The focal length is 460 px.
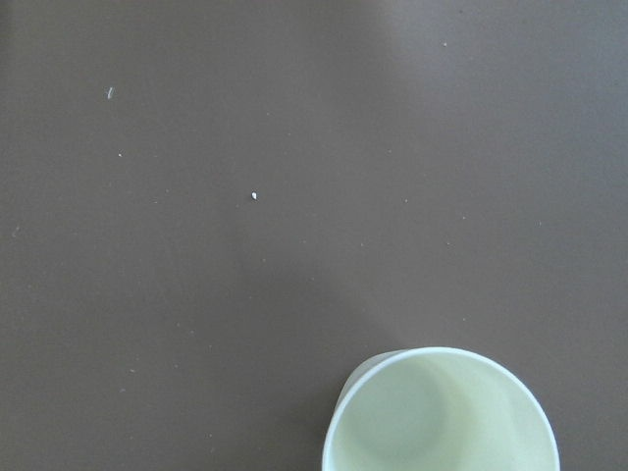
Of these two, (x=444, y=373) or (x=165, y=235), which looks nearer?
(x=444, y=373)

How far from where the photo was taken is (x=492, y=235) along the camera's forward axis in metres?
0.245

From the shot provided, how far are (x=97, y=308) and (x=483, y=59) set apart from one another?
0.828 feet

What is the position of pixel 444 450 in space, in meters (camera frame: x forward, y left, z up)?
(0.219, -0.062, -0.102)

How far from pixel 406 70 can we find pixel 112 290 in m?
0.201

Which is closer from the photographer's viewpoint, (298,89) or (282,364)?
(282,364)

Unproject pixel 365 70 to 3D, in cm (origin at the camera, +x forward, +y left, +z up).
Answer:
(25.9, -2.9, 9.5)

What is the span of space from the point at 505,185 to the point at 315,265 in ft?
0.370

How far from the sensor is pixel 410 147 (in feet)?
0.828

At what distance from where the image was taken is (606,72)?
26.1 cm

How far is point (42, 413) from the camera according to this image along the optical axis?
22.9 cm

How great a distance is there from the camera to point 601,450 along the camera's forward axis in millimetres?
228

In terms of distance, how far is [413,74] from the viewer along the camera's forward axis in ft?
0.850

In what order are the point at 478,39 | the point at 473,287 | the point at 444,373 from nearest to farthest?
1. the point at 444,373
2. the point at 473,287
3. the point at 478,39

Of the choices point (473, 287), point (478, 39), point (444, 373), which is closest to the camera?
point (444, 373)

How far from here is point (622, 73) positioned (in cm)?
26.1

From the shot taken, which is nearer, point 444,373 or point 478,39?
point 444,373

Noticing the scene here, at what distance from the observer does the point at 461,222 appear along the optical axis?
24.6 centimetres

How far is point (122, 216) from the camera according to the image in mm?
245

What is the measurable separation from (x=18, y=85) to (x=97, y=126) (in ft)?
0.173

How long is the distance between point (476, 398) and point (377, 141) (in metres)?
0.139

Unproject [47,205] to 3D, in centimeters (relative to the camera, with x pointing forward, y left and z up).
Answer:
(24.5, 14.4, 1.8)

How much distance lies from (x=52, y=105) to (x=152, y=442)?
0.190 m
